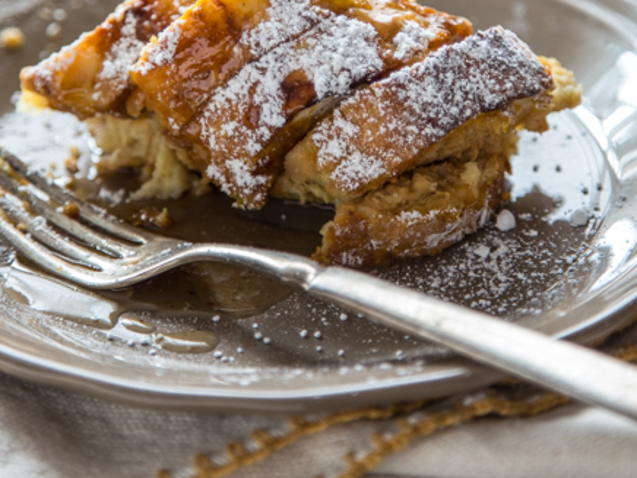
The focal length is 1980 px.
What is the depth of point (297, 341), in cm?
44.3
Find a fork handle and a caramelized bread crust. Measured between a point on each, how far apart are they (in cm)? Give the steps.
Fork handle: pixel (525, 354), depth ≈ 40.6 cm
Caramelized bread crust: pixel (311, 103), depth ≈ 47.0 cm
Difference in the image plane ≈ 6.7 cm
Depth difference = 47.0 − 40.6 = 6.4 cm
Total distance = √(difference in the image plane² + depth difference²) = √(6.7² + 6.4²) = 9.3 cm
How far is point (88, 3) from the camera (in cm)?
55.9
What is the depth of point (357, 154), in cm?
46.7
